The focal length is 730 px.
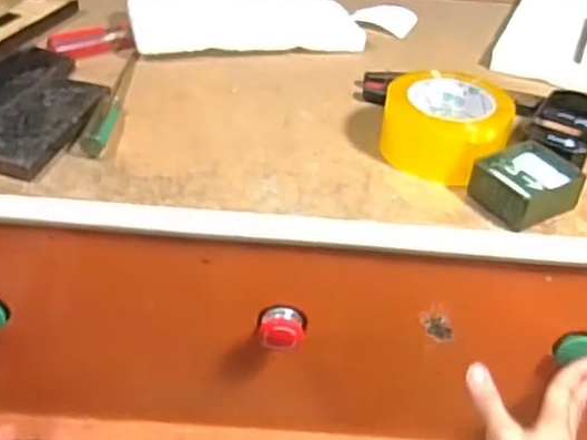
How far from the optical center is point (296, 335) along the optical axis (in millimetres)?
621

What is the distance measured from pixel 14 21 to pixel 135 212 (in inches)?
13.45

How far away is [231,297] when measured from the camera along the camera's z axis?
0.645 meters

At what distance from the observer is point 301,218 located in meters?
0.598

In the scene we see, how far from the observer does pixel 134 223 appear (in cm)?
59.2

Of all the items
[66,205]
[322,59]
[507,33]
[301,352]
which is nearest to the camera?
[66,205]

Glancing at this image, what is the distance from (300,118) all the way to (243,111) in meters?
0.056

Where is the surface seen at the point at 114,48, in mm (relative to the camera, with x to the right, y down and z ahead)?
(-195, -188, 804)

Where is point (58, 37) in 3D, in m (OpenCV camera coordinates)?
(-0.250, -0.194, 0.784)

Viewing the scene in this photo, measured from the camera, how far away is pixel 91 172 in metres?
0.625

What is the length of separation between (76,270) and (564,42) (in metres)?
0.626

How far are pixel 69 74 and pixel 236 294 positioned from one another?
0.994ft

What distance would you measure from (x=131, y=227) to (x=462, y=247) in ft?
0.870

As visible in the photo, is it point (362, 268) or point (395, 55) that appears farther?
point (395, 55)

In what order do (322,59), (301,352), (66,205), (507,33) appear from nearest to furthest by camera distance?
(66,205) < (301,352) < (322,59) < (507,33)

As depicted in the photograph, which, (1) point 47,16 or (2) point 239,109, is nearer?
(2) point 239,109

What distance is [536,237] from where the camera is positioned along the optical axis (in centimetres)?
58.9

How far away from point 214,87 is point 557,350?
0.420 meters

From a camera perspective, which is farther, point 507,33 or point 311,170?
point 507,33

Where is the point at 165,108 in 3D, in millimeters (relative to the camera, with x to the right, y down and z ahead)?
(-124, -109, 716)

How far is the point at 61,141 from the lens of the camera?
64.3 centimetres

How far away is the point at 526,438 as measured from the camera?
54.9cm

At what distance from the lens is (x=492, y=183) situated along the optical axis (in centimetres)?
60.2
